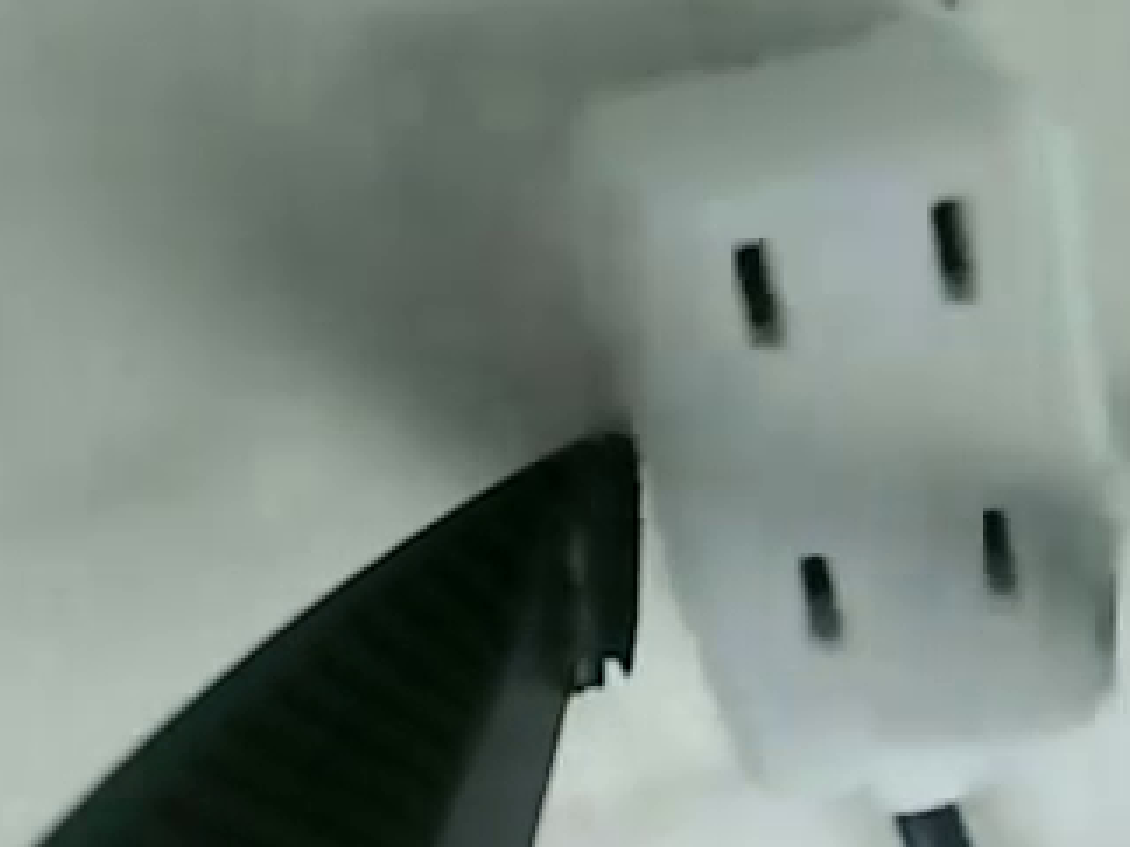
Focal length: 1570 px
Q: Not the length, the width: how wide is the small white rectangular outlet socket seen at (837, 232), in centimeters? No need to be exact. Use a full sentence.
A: Width-wise, the small white rectangular outlet socket seen at (837, 232) comes in at 3 cm.
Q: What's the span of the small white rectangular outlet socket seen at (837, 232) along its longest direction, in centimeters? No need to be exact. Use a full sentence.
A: Lengthwise, the small white rectangular outlet socket seen at (837, 232) comes in at around 6 cm.
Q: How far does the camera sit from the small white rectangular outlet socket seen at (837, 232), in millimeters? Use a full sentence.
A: The small white rectangular outlet socket seen at (837, 232) sits 102 mm from the camera.
